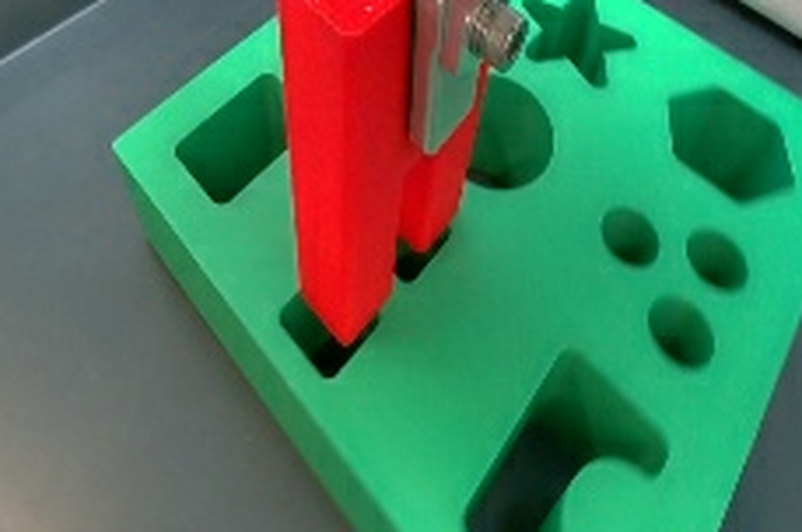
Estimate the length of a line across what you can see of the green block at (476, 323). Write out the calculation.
Actual size ~ 23.8 cm
Endpoints: (302, 448), (789, 99)
Apparent size = sqrt((789 - 302)**2 + (448 - 99)**2) = 599 px
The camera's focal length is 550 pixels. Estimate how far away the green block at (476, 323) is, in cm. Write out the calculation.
Depth = focal length * actual size / apparent size = 550 * 23.8 / 599 = 21.9 cm
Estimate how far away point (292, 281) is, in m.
0.20
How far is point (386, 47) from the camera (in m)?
0.12
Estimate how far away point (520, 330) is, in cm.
18.6
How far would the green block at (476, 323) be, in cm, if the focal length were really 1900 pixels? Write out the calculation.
Depth = focal length * actual size / apparent size = 1900 * 23.8 / 599 = 75.5 cm
